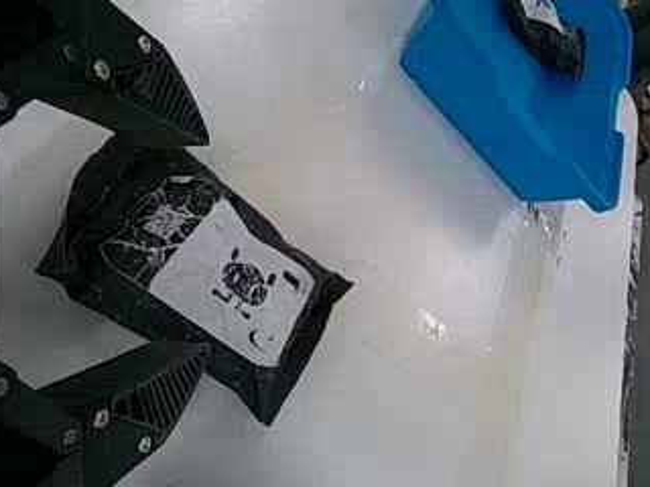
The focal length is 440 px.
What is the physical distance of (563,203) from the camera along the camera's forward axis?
460 mm

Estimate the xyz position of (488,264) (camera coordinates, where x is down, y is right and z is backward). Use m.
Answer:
(0.018, 0.138, -0.361)

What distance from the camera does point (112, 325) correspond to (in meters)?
0.200

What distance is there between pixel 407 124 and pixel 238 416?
0.795 ft

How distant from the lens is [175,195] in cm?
20.2

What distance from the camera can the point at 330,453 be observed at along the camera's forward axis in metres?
0.243

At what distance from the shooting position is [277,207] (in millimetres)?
262

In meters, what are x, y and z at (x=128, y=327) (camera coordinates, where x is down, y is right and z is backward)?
(0.036, -0.082, -0.194)

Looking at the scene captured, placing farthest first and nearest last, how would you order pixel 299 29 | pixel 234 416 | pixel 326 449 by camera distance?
pixel 299 29
pixel 326 449
pixel 234 416

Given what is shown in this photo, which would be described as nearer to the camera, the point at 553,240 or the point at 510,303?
the point at 510,303

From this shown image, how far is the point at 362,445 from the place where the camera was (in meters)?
0.256

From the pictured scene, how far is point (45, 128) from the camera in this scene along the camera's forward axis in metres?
0.204

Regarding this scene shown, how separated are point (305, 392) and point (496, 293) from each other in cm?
19.6

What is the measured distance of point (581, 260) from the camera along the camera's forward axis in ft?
1.486

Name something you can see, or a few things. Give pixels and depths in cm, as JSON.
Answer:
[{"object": "labelled packet", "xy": [236, 283], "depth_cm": 20.6}]

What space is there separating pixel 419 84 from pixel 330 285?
0.688 feet

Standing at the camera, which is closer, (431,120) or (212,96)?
(212,96)

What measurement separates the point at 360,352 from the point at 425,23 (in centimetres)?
23.3
